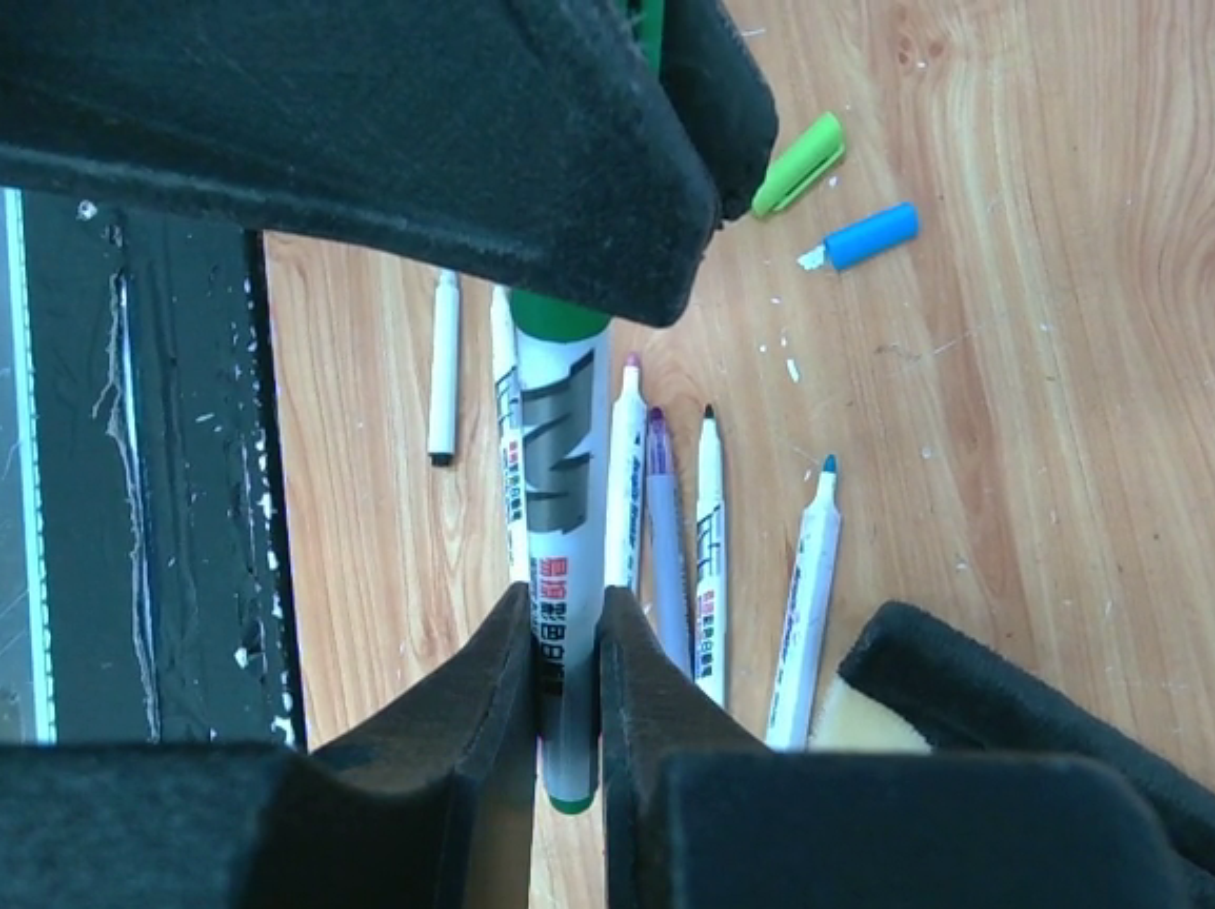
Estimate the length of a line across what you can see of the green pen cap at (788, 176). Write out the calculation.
Real size ≈ 4.1 cm
Edges: (752, 211), (841, 127)
Size in the image = √((841 − 752)² + (211 − 127)²) = 122 px
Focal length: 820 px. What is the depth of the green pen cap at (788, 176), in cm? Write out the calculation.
Distance = focal length × real size / size in the image = 820 × 4.1 / 122 = 27.6 cm
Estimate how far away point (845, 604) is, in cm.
28.1
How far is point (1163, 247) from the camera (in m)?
0.27
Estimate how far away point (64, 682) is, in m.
0.36
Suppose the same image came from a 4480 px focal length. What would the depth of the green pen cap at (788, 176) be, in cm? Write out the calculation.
Distance = focal length × real size / size in the image = 4480 × 4.1 / 122 = 150.6 cm
